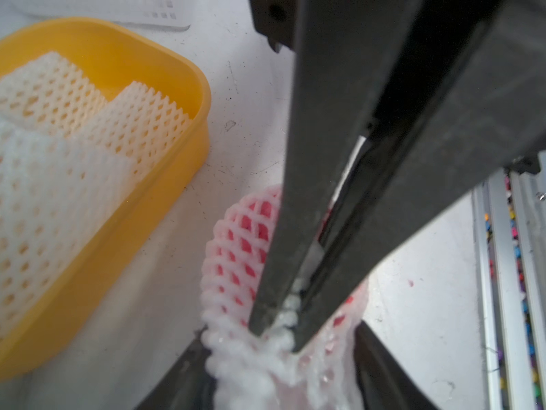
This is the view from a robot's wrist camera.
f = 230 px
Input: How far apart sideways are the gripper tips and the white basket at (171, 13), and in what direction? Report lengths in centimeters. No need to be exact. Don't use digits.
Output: left: fourteen centimetres
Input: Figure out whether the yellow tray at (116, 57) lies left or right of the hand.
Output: left
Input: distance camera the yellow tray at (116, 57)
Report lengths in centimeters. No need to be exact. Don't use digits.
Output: twenty-one centimetres
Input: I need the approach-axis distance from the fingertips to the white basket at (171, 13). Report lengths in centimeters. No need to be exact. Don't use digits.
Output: twenty-nine centimetres
